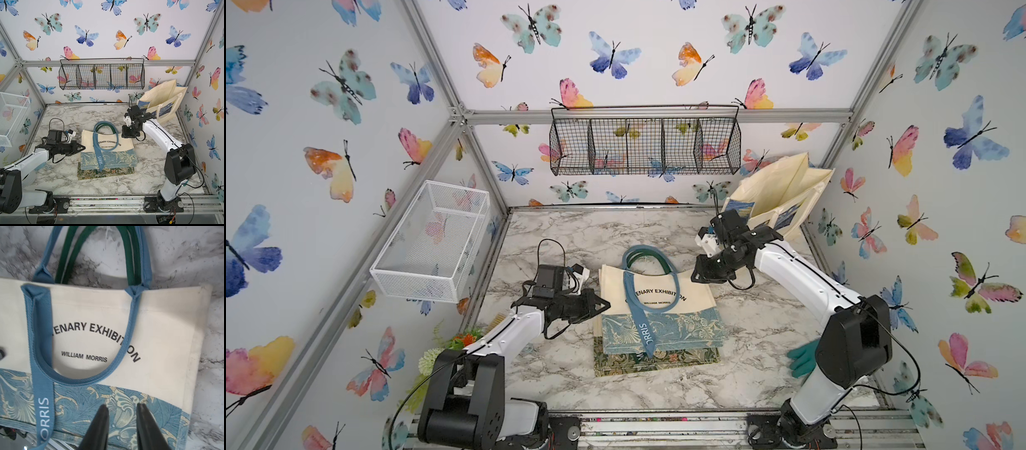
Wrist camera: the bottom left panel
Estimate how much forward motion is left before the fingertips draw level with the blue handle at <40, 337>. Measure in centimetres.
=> 11.8 cm
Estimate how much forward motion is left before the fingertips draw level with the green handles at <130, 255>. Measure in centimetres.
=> 17.9 cm
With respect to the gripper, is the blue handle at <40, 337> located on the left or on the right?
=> Left
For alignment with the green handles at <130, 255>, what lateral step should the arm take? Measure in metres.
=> Right: 0.016 m
